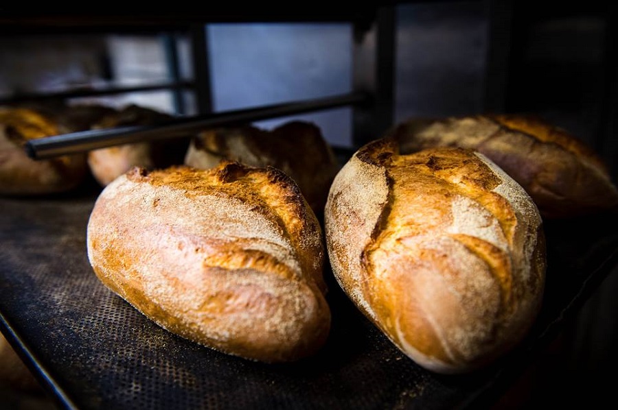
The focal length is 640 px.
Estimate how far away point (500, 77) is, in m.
0.915
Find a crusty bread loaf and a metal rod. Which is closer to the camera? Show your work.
Crusty bread loaf: pixel (215, 256), depth ≈ 53.0 cm
Metal rod: pixel (178, 125), depth ≈ 77.1 cm
Compare the depths: 53.0 < 77.1
Closer to the camera: crusty bread loaf
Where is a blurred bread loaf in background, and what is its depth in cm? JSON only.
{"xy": [272, 152], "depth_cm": 77.8}
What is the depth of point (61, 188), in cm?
88.1
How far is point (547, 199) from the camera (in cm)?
71.2
